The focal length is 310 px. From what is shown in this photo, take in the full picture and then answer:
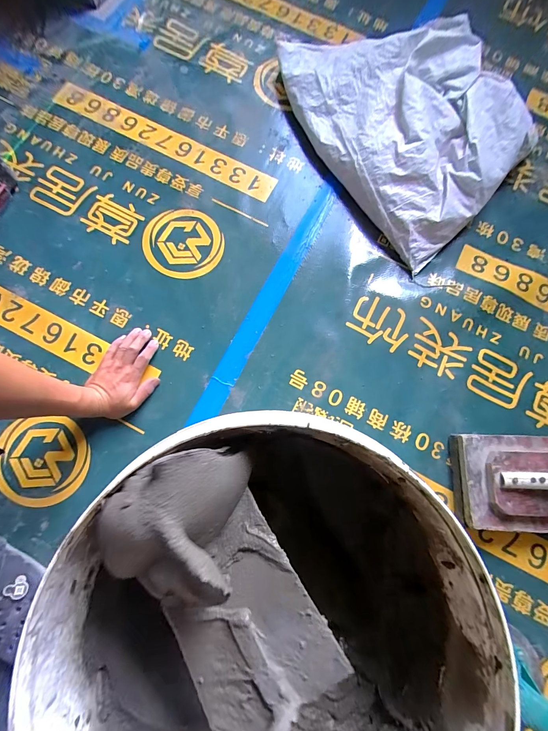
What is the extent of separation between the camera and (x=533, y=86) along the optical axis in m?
0.784

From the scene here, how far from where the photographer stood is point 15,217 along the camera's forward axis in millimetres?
646

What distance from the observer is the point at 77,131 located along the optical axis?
692 mm

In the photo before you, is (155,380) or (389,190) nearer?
(155,380)

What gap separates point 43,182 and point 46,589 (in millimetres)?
787

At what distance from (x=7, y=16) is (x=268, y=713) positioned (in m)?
1.259

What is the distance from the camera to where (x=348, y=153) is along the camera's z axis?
2.177 feet

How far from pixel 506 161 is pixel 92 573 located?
0.926 metres

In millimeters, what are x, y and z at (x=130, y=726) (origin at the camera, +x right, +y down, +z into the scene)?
(-112, 281, 232)

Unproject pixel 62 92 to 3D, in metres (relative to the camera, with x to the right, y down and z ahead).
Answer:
(-0.465, -0.597, 0.697)

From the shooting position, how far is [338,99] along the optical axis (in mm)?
690

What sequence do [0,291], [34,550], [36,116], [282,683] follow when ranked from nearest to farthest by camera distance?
[282,683]
[34,550]
[0,291]
[36,116]

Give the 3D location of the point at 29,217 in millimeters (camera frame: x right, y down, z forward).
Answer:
(-505, -305, 649)

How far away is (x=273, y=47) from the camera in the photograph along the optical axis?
2.651 ft

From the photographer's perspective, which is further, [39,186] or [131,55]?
[131,55]

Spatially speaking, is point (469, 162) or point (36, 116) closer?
point (469, 162)

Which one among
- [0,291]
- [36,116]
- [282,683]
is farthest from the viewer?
[36,116]

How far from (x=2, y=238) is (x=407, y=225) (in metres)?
0.825

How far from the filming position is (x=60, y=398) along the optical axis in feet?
1.502

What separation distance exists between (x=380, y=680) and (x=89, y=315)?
2.267 ft

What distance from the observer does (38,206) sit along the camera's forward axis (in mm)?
656

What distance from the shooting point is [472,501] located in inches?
20.32

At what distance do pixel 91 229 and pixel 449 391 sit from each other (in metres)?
0.796
